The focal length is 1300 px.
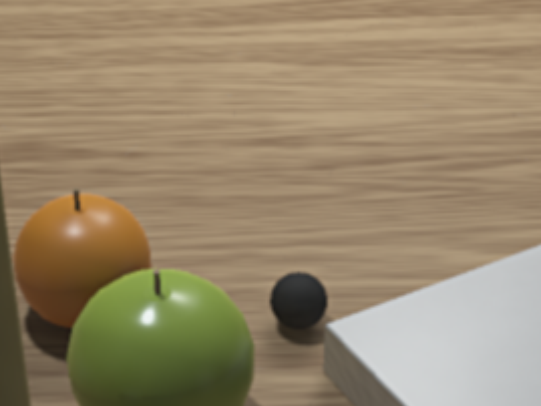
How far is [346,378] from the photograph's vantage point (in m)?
0.530

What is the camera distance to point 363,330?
0.530 meters

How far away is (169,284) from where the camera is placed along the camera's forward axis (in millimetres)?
488

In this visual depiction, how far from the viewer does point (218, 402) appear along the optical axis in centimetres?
47.7

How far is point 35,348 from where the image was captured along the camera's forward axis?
55.8 cm

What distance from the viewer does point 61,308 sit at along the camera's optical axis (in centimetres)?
54.2

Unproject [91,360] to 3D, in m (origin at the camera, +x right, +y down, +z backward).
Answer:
(-0.066, 0.058, -0.475)

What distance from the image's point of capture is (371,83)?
0.754 metres

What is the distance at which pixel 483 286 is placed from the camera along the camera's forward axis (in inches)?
21.85

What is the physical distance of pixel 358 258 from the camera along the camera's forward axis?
615 millimetres
